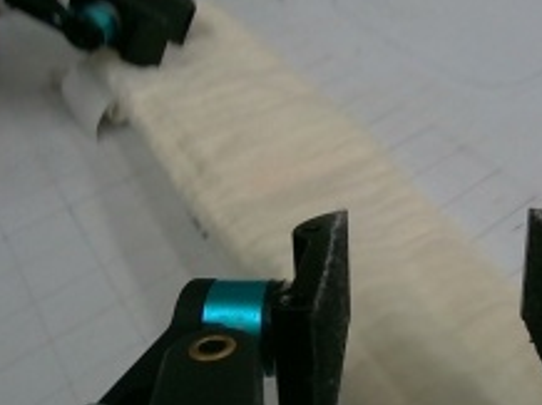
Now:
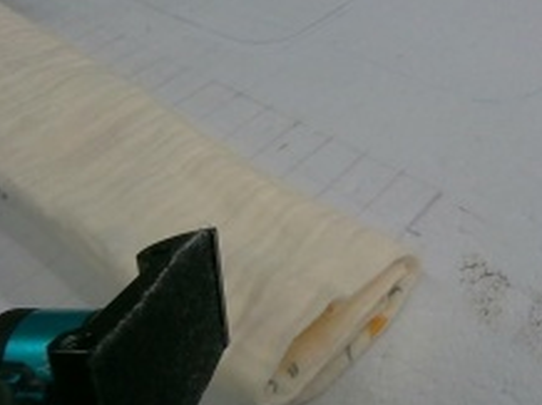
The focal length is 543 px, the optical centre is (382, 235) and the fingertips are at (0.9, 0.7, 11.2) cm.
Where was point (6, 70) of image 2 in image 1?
[223, 79]
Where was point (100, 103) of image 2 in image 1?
[322, 143]
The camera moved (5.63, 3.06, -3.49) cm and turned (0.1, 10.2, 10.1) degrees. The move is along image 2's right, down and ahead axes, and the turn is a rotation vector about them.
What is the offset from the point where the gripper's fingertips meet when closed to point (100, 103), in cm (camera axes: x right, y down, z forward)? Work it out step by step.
In image 1: (322, 143)
Lens distortion: small
Corrected for the turn = (322, 143) rotated by (-0.1, -10.2, -10.1) degrees = (206, 162)
Parallax in x = 206 - 100 = 106 px
Pixels from centre = 206 - 382 = -176 px
Depth = (focal length * move right - pixels from centre * move ahead) / parallax = (543 * 5.63 - (-176) * (-3.49)) / 106 = (3057.09 - 614.24) / 106 = 2442.85 / 106 = 23.0 cm
Right of the camera = (x - centre x) * depth / focal length = (100 - 382) * 23.0 / 543 = -11.9 cm
Down from the camera = (y - centre y) * depth / focal length = (103 - 235) * 23.0 / 543 = -5.6 cm
From the fingertips = (right, down, depth) - fingertips = (-11.9, -5.6, 23.0) - (0.9, 0.7, 11.2) = (-12.8, -6.3, 11.8) cm
Between the fingers? no
